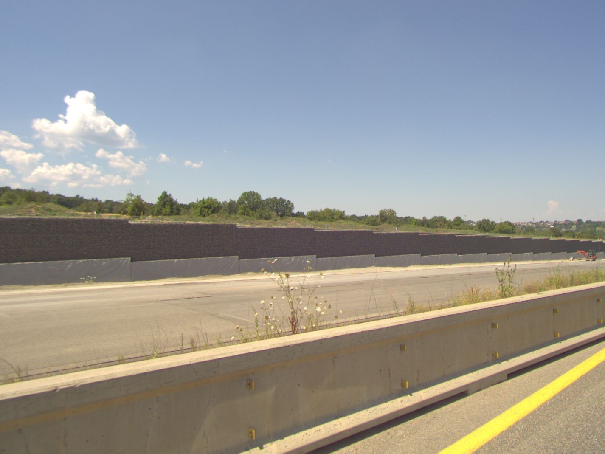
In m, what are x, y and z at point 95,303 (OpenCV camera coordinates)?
(-9.70, 3.47, 19.97)

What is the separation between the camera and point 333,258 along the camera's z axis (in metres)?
48.3

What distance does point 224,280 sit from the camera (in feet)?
107

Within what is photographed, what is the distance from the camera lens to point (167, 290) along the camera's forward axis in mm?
25248

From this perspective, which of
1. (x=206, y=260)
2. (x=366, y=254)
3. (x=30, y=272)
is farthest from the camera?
(x=366, y=254)

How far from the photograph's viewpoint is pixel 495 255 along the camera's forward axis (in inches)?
2907

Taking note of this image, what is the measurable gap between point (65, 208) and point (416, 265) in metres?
65.1

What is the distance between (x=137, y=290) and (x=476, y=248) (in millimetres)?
59315

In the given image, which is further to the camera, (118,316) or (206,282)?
(206,282)

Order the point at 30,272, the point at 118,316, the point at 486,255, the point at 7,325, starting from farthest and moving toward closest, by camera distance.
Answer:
the point at 486,255 > the point at 30,272 > the point at 118,316 > the point at 7,325

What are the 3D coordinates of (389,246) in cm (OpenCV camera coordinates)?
(1159, 254, 5539)

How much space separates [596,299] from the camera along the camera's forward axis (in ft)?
20.4

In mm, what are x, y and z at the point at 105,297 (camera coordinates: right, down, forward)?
(-10266, 3565, 22237)

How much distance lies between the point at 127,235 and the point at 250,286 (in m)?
12.6

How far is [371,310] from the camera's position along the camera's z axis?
17.9 meters

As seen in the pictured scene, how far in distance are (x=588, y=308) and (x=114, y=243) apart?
109ft

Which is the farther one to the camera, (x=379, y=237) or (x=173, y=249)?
(x=379, y=237)

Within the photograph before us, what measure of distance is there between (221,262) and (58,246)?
13.2 m

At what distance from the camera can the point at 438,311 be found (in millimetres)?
13435

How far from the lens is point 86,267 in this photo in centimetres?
3180

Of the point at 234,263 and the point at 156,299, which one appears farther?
the point at 234,263

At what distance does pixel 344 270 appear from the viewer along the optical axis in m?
43.9

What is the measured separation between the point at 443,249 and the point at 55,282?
51.2 metres
